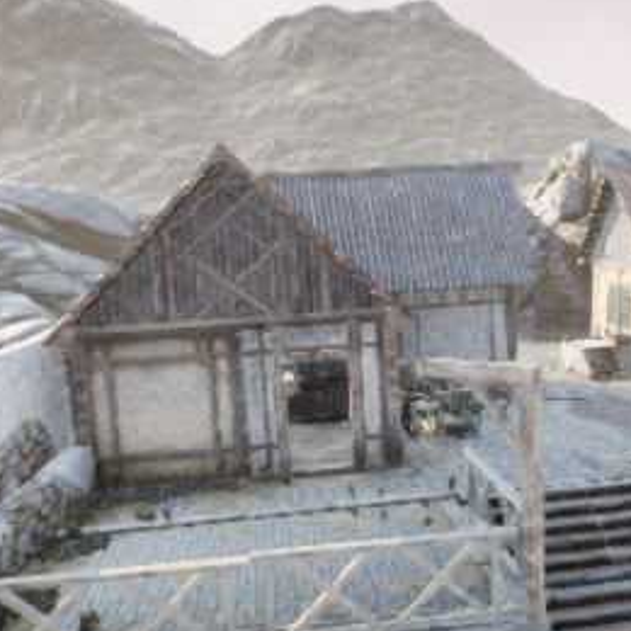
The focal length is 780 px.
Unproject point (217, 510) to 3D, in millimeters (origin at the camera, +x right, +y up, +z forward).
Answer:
(-1612, -3310, 13162)

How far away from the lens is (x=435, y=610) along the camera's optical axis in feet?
29.8

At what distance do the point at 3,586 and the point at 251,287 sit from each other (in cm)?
686

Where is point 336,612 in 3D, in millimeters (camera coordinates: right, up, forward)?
(276, -3625, 9361)

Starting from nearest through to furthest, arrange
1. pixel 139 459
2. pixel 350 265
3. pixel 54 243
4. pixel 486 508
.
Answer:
pixel 486 508 < pixel 350 265 < pixel 139 459 < pixel 54 243

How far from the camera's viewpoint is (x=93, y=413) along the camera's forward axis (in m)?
14.1

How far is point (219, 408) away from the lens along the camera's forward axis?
14.3m

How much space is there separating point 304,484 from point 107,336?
4389mm

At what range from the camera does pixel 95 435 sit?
46.6 ft

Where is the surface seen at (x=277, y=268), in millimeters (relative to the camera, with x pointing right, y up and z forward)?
(-620, 816, 13842)

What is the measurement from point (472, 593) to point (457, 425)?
6.71 metres

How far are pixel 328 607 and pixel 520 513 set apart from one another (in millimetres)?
2628

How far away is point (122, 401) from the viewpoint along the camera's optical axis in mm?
14160

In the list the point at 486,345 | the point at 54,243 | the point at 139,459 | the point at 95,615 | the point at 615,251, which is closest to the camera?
the point at 95,615

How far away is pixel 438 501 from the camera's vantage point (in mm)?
12803

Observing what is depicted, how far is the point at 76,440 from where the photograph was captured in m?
14.2

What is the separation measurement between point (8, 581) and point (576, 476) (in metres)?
9.26

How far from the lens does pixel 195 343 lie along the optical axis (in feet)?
46.4

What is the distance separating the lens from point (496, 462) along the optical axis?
14.6m

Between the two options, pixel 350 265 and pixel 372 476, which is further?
pixel 372 476

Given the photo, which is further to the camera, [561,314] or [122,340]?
[561,314]

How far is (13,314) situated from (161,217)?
12.9 m

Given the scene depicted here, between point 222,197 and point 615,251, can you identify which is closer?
point 222,197
